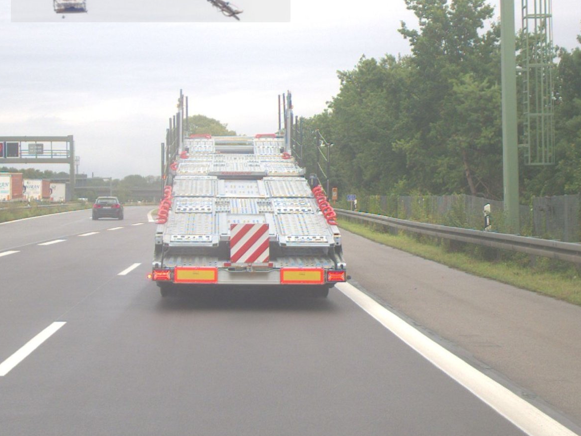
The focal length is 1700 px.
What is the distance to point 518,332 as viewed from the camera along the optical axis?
18958mm

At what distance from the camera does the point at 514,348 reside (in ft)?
55.0

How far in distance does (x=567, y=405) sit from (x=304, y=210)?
41.3ft

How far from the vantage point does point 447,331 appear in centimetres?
1895

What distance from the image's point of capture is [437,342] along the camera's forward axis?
1746 cm

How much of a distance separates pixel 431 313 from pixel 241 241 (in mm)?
2560

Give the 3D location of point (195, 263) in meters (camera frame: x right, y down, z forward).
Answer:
(-1.19, 0.57, 21.32)

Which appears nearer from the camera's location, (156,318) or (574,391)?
(574,391)

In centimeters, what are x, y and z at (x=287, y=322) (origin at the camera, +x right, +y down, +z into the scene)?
(-4, 128, 2115)

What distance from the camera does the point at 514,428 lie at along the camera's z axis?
11091 millimetres

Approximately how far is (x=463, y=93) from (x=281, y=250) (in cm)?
6004

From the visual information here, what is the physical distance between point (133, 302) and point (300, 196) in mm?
5660

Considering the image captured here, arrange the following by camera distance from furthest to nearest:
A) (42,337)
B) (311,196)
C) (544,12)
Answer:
(544,12) > (311,196) > (42,337)

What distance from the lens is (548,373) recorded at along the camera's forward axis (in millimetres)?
14435

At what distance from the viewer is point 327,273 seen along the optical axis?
21259 mm

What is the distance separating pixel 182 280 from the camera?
2123 centimetres

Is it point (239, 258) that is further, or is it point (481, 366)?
point (239, 258)

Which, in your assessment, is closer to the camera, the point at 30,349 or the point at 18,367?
the point at 18,367

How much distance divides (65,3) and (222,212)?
817 inches

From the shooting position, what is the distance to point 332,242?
21401mm

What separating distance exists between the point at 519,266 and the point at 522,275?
11.0 feet

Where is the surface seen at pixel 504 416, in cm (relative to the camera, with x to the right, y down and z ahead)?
(145, 134, 1159)

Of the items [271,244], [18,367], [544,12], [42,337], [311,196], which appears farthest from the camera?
[544,12]
